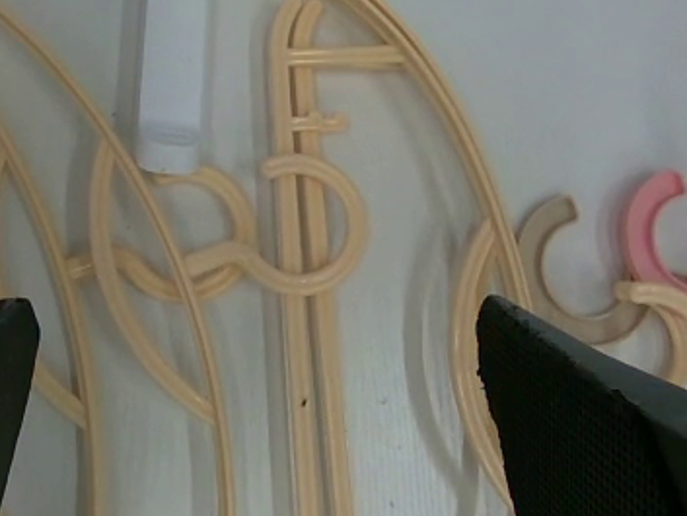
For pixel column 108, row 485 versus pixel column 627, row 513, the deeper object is pixel column 108, row 485.
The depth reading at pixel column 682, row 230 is 43.2 cm.
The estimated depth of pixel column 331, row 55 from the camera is 37.3 cm.
